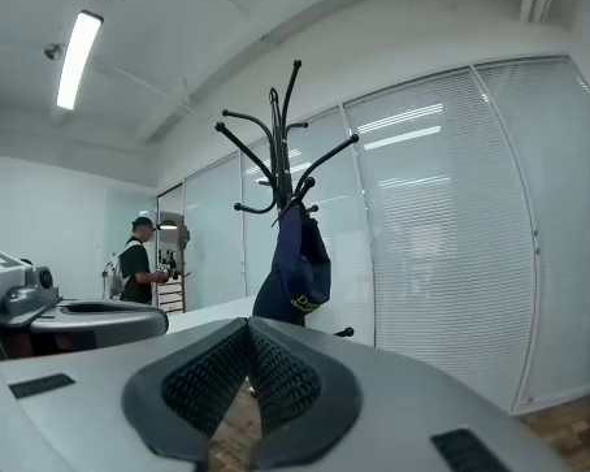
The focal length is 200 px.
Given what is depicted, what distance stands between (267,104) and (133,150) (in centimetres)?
281.3

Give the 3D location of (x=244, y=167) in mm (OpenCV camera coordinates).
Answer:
(-510, -730, 1943)

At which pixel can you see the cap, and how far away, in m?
[298,267], 0.336 m

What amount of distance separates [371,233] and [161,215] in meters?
3.295

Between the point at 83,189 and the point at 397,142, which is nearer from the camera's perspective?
the point at 397,142

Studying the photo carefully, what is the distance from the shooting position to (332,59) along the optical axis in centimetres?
146.3

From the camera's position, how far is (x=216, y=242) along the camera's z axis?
209.4cm

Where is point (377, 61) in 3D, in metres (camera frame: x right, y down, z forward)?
(0.756, -1.396, 1.281)

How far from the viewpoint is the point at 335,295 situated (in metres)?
1.490

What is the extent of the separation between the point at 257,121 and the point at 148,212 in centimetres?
342.7

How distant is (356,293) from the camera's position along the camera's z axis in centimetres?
141.9

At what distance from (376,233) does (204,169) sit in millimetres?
2105

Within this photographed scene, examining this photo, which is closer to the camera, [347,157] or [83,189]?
[347,157]

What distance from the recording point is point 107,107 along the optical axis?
5.894 feet

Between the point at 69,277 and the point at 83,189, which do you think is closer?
the point at 69,277

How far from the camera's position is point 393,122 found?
4.221ft

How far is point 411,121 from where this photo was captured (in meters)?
1.226

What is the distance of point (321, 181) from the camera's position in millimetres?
1555
